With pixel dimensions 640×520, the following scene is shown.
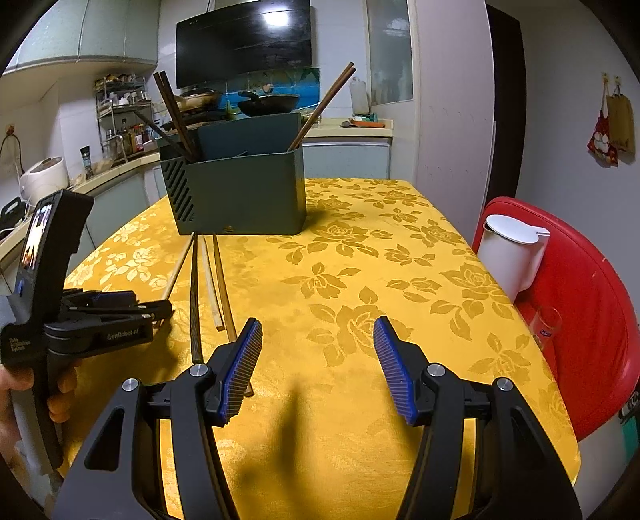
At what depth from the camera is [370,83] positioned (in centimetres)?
117.8

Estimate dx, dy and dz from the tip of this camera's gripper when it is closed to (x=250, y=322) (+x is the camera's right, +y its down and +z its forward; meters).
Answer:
(-0.033, -0.008, -0.017)

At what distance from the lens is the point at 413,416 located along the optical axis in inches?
2.39

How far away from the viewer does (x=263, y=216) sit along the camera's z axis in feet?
1.065

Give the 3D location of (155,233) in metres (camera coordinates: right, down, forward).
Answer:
(-0.294, -0.052, 0.375)

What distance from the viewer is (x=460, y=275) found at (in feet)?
0.803

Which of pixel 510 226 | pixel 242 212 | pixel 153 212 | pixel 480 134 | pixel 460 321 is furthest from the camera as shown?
pixel 480 134

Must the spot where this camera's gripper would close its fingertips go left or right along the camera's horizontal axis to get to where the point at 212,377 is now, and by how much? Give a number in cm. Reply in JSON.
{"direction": "left", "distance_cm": 3.7}

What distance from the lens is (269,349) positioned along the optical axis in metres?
0.179

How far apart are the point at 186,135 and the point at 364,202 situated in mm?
314

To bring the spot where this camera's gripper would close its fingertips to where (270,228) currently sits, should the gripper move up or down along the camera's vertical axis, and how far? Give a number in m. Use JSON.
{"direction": "up", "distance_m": 0.083}

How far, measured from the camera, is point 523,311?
478mm

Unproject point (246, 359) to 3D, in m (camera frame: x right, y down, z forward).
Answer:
(-0.030, 0.041, 0.095)

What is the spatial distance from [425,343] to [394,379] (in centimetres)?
10.8

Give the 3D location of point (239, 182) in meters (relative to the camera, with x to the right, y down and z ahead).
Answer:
(-0.102, -0.105, 0.299)

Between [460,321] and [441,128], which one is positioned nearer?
[460,321]

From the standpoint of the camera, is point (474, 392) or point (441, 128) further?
point (441, 128)

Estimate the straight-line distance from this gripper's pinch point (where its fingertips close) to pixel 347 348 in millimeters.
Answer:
60

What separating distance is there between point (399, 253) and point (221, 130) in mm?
297

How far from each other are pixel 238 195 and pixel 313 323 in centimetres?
20.5

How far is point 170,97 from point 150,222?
294 mm

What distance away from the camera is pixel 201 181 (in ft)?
0.995

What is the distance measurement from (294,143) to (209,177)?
124 mm

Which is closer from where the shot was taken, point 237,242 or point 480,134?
point 237,242

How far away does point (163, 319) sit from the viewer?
0.203 m

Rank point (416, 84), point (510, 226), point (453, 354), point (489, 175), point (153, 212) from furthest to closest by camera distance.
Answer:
point (489, 175), point (416, 84), point (153, 212), point (510, 226), point (453, 354)

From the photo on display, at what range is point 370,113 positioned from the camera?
1229 mm
